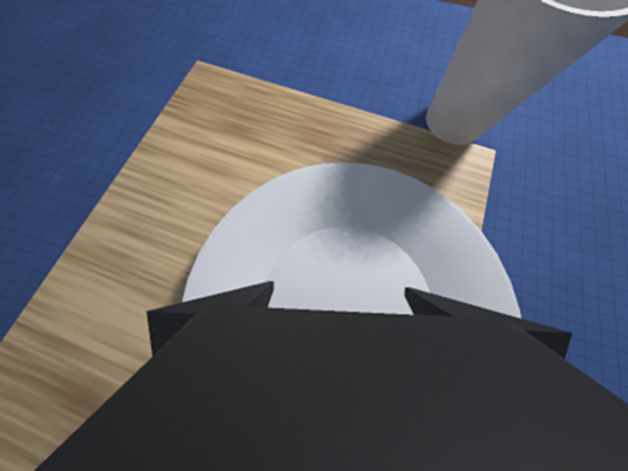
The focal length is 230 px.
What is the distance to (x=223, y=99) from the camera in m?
0.198

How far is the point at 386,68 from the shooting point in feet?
0.693

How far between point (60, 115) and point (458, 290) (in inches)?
13.49

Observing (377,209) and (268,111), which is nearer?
(377,209)

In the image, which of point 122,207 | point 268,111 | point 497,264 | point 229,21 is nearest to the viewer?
point 497,264

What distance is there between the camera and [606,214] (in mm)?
172

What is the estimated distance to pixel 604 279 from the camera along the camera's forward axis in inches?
6.23

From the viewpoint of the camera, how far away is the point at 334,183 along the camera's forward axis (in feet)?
0.523

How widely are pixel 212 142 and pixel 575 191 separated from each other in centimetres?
29.1

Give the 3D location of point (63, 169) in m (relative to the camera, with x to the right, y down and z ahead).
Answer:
(-0.200, -0.052, 0.180)

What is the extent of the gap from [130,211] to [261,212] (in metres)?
0.103

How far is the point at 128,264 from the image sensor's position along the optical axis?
15.8 cm

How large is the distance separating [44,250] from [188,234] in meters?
0.102

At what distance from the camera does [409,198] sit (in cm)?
15.6

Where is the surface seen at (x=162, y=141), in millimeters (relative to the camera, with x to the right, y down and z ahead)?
(-125, -77, 186)

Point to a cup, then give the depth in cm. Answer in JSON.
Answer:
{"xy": [514, 59], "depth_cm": 11.7}

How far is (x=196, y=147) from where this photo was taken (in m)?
0.184

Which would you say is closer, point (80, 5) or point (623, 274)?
point (623, 274)
